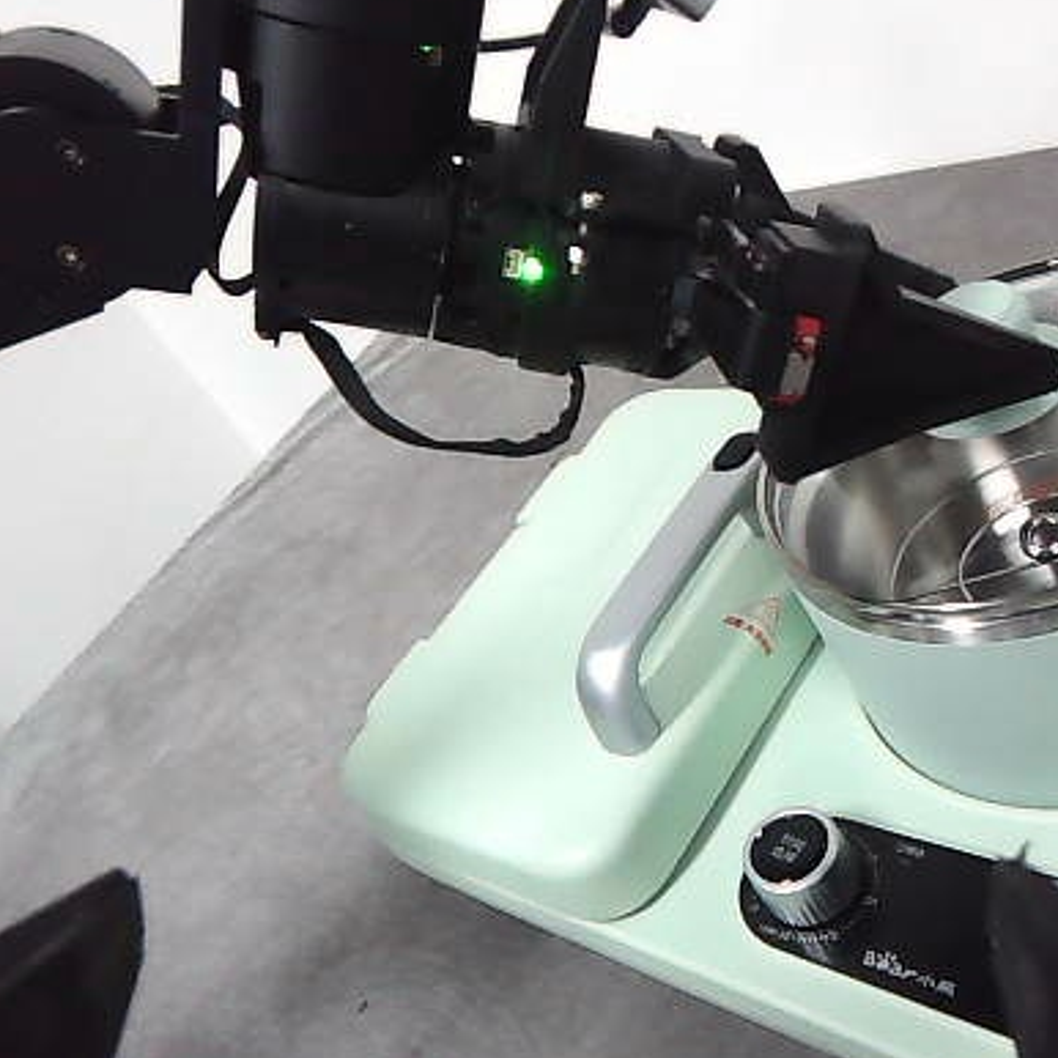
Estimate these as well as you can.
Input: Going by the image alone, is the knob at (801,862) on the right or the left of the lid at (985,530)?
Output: left
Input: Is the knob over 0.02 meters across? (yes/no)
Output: yes
